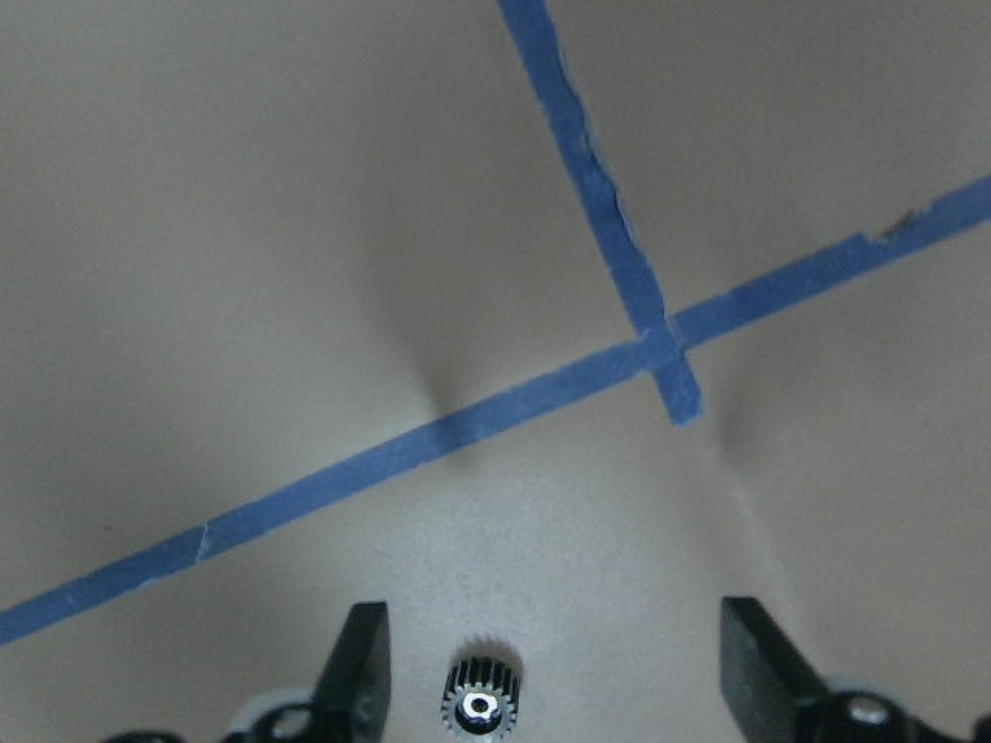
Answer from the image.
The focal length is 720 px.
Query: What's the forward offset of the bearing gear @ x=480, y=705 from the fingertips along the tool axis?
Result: ~4.4 centimeters
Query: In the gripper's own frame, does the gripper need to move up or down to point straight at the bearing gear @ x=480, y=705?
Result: down
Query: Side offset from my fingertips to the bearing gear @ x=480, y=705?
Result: left 1.7 centimeters
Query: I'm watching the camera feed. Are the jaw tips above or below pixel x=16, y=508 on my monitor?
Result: below
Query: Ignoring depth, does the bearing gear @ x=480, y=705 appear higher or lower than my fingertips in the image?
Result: lower
